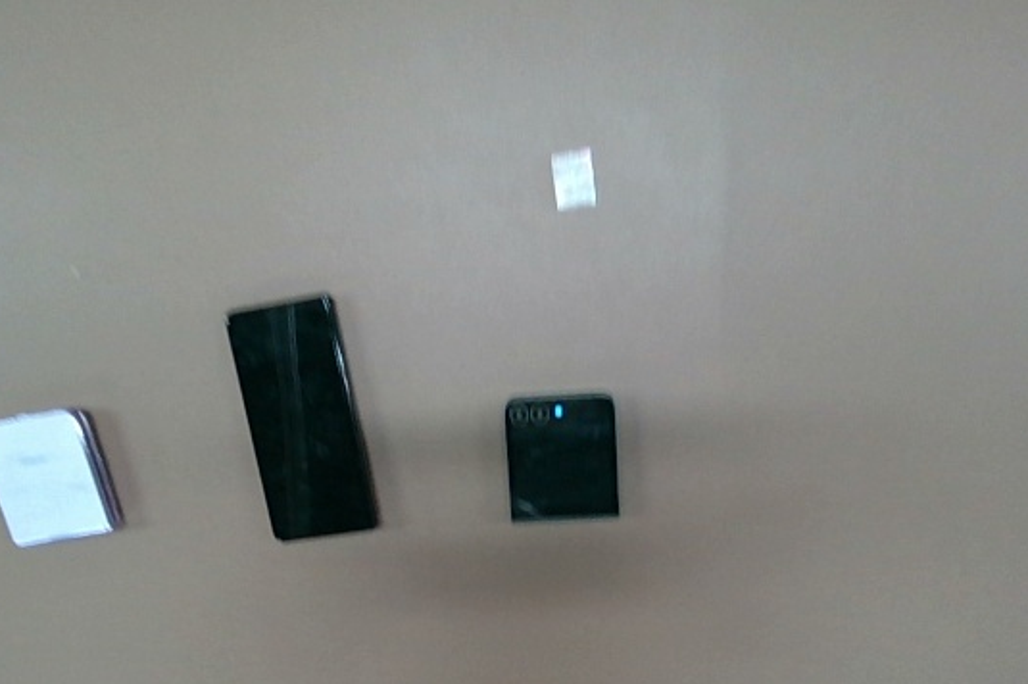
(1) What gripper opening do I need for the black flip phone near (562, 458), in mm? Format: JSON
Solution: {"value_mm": 70}
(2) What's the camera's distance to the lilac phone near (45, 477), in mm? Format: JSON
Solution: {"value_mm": 501}
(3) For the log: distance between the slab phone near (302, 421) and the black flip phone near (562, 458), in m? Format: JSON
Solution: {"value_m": 0.171}
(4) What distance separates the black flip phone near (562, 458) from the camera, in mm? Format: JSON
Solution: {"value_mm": 479}
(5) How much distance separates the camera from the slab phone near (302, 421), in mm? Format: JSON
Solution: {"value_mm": 489}
